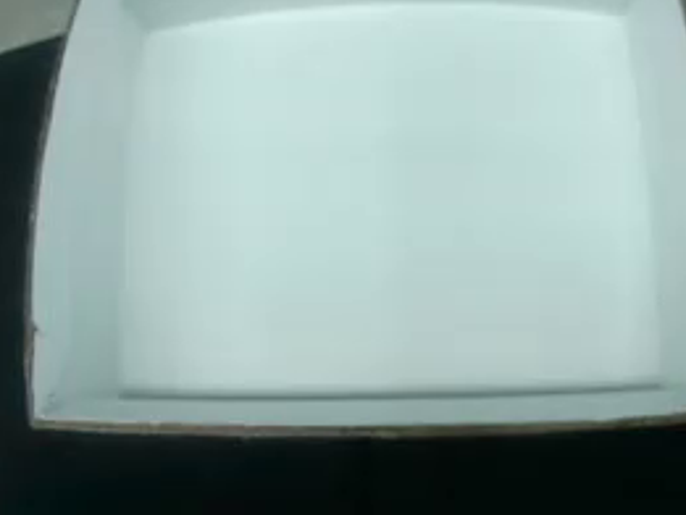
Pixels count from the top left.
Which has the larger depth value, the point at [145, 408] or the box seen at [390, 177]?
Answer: The box seen at [390, 177].
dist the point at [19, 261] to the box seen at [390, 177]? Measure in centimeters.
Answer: ~29.8 cm.
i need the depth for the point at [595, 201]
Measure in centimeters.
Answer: ~34.1 cm.
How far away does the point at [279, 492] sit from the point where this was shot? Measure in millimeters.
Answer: ~339 mm.
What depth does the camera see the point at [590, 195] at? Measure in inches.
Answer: ~13.5 in.
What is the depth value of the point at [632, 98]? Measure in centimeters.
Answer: ~34.8 cm.
